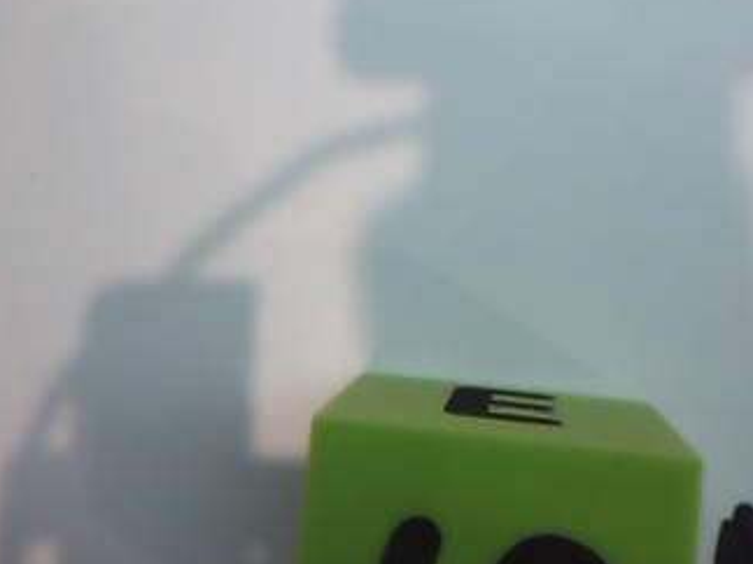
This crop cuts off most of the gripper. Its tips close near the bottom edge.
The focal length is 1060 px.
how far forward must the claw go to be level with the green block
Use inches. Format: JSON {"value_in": 1.1}
